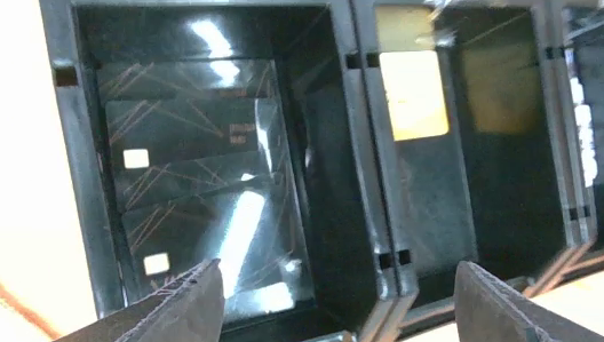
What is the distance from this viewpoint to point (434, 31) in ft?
0.91

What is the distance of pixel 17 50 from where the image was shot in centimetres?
24.7

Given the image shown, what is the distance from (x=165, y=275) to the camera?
252mm

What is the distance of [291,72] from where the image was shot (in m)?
0.27

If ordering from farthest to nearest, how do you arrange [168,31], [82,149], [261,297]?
[261,297] → [168,31] → [82,149]

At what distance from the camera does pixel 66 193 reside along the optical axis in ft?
0.81

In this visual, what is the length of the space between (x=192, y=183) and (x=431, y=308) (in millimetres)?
144

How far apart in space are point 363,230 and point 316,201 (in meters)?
0.05

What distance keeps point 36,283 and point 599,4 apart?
0.34 meters

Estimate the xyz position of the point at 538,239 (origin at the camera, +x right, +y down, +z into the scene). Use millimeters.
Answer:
(138, 40, 276)

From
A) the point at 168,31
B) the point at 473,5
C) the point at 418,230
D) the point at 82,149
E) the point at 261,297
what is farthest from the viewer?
the point at 418,230

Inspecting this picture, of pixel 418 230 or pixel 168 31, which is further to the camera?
pixel 418 230

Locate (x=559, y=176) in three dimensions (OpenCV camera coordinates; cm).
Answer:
(14.1, 0.3, 25.9)

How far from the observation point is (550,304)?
1.140 feet

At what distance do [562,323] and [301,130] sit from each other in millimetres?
191

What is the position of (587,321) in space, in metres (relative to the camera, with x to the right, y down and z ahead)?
(0.223, 0.118, 0.360)

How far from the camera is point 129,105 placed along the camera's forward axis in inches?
9.98

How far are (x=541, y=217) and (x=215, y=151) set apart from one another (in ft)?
0.61

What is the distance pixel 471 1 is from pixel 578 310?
0.26 meters

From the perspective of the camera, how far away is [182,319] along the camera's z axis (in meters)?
0.11

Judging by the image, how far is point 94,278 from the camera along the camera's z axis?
174 millimetres

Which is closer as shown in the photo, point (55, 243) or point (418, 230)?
point (55, 243)

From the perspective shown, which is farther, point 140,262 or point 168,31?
point 140,262
